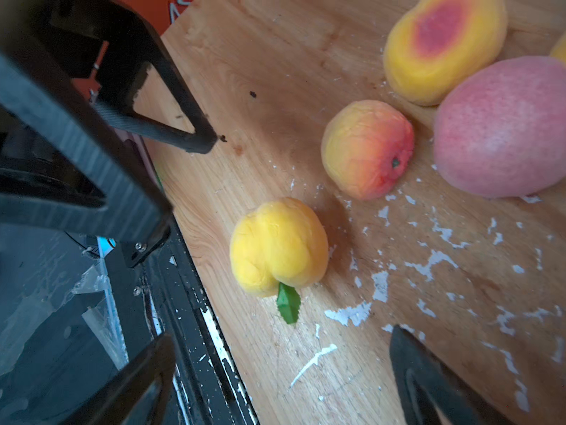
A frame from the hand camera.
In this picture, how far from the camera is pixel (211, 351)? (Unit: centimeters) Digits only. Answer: 24.1
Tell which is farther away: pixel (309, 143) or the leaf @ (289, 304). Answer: pixel (309, 143)
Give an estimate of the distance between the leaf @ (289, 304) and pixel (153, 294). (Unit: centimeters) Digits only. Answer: 20.1
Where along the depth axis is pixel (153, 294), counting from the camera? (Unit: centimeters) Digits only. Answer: 28.8
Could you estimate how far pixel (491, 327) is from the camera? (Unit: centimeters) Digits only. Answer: 16.5
